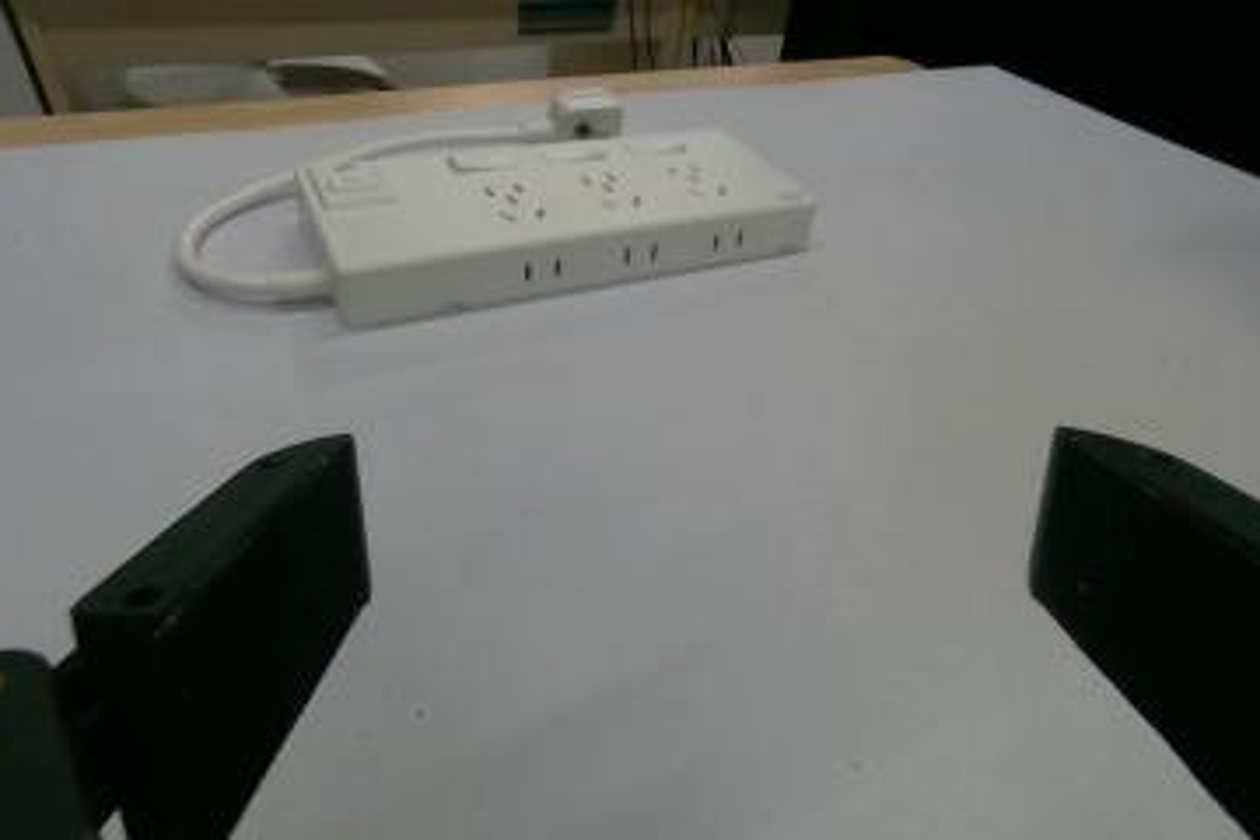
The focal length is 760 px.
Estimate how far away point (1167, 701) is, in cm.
7.6
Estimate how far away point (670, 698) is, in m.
0.183
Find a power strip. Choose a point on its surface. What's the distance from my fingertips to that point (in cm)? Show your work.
Where the fingertips would meet: pixel (681, 470), depth ≈ 11.4 cm
Power strip: pixel (558, 218), depth ≈ 30.3 cm
Ahead = object depth - fingertip depth = 30.3 - 11.4 = 18.9 cm
Right of the fingertips ≈ -3.3 cm
Down from the fingertips ≈ -8.8 cm
Total distance = sqrt(ahead^2 + right^2 + down^2) = sqrt(18.9^2 + (-3.3)^2 + (-8.8)^2) = 21.1 cm
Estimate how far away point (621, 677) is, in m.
0.185
